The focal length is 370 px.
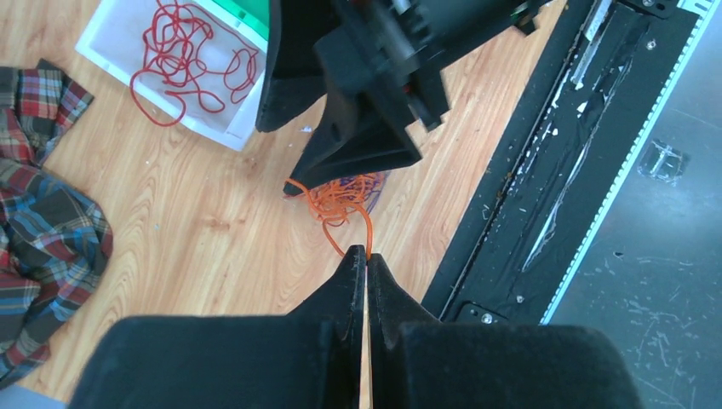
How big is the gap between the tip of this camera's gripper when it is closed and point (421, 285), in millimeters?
354

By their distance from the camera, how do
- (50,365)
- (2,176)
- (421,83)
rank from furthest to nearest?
(50,365), (2,176), (421,83)

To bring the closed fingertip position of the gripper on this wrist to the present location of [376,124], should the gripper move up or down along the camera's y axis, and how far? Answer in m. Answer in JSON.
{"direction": "up", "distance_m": 0.059}

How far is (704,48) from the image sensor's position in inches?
17.53

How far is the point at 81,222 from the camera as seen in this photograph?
1.477ft

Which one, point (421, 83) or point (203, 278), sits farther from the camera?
point (203, 278)

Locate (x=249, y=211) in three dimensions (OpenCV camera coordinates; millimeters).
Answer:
(-151, 4, 473)

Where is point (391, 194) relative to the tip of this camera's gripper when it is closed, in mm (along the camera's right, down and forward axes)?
(31, -36, 321)

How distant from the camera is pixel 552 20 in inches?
17.51

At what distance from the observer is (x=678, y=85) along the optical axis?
1.477ft

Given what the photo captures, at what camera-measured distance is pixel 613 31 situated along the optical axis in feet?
1.457

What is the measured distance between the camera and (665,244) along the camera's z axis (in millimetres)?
475

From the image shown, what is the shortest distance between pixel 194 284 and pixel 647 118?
24.34 inches

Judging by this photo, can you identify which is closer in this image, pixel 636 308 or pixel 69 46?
pixel 69 46

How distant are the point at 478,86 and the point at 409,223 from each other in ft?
0.624

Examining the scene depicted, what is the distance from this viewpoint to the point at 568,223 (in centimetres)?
47.2

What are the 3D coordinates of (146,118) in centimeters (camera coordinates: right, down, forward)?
(-27.6, -11.3, 45.6)

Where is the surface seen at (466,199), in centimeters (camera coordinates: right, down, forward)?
(12.6, -1.1, 47.1)

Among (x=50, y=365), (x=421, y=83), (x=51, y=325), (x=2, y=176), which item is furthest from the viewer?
(x=50, y=365)

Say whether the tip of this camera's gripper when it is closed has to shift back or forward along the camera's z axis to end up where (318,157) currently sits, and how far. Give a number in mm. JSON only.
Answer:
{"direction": "forward", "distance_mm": 27}

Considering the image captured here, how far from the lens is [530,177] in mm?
468

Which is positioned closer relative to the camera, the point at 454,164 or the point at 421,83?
the point at 421,83

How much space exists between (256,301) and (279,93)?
357mm

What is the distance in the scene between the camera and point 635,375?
0.500 meters

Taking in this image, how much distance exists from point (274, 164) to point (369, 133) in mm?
307

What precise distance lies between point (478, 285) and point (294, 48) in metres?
0.402

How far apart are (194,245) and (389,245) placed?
0.255 metres
